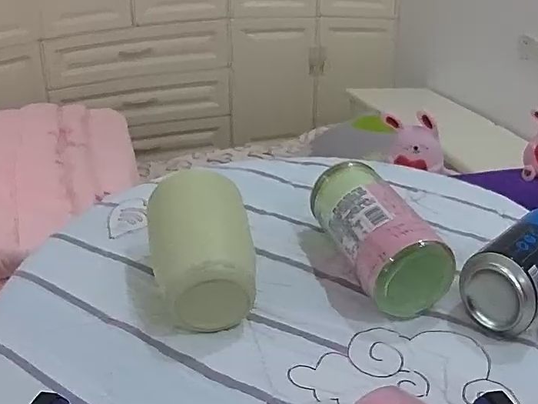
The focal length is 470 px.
Sweeping sideways from the photo's centre, which direction gets you to the pink-and-green can near (383, 235) before you hit the edge, right or left?
=> right
Sweeping the blue-and-black can near (522, 265) farther from the pale green cup: fingers go on which side of the blue-and-black can near (522, 265), right or left, in the camera view?
=> left
Sweeping a vertical line from the image's left edge toward its right, would it reach the pale green cup before the pink-and-green can near (383, 235)?
=> yes
Would pulling the blue-and-black can near (522, 265) to the left bring it closer to the centre of the photo?
=> yes
